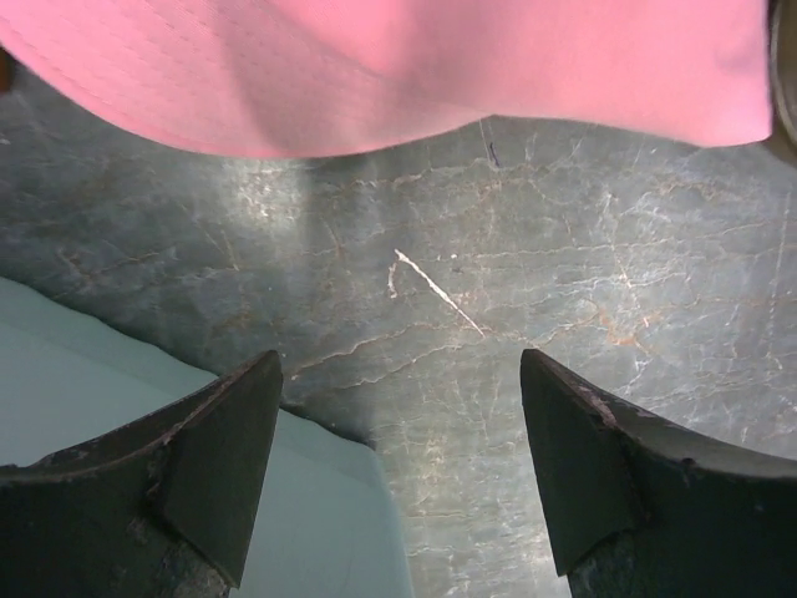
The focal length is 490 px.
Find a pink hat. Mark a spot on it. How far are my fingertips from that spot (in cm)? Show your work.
Where the fingertips would meet: at (398, 361), depth ≈ 14.9 cm
Pink hat: at (371, 67), depth ≈ 12.6 cm
Forward = object depth - fingertip depth = 12.6 - 14.9 = -2.3 cm
Right of the fingertips ≈ -0.7 cm
Down from the fingertips ≈ -7.9 cm
Straight-line distance = sqrt(forward^2 + right^2 + down^2) = sqrt((-2.3)^2 + (-0.7)^2 + (-7.9)^2) = 8.3 cm
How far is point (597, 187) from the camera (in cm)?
22.4
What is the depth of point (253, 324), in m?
0.238
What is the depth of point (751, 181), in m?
0.229
